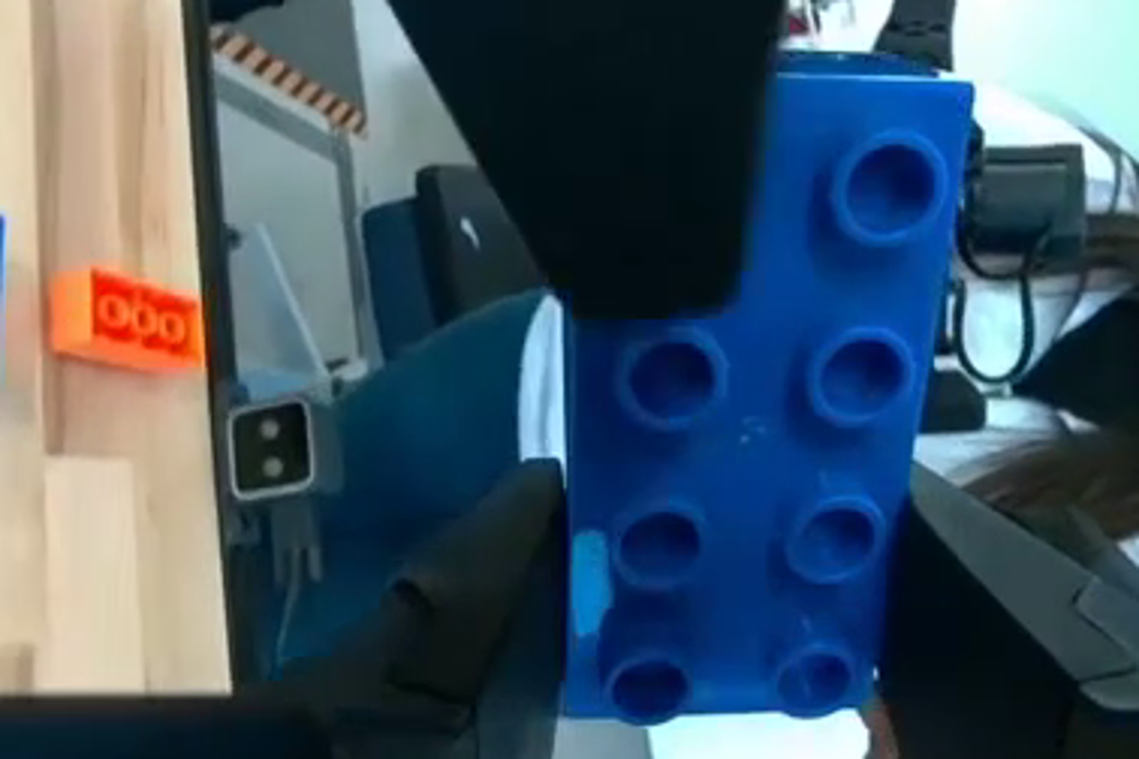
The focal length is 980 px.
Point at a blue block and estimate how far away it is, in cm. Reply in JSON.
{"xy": [745, 408], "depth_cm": 9.4}
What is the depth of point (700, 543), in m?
0.096
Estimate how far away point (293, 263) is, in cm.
202.5
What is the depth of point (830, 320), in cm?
9.0
